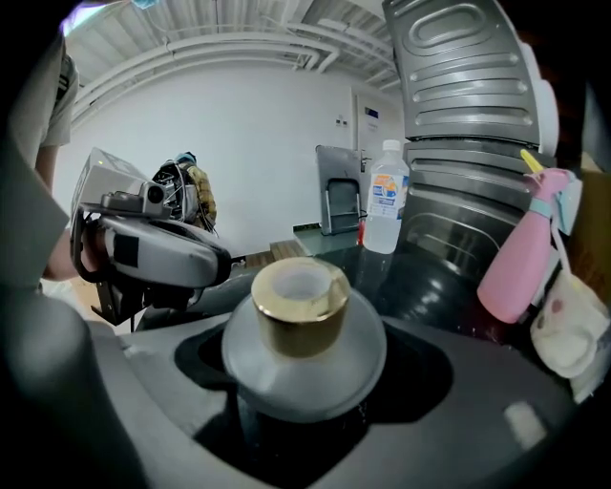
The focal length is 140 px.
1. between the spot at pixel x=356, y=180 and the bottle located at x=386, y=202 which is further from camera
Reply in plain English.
I think the spot at pixel x=356, y=180.
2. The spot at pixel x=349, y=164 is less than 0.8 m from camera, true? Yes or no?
No.
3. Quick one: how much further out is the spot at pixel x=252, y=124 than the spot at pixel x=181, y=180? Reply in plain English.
About 0.67 m further away.
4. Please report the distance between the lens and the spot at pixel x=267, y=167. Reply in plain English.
It's 1.56 m away.
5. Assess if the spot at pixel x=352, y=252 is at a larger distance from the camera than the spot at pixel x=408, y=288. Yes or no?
Yes.
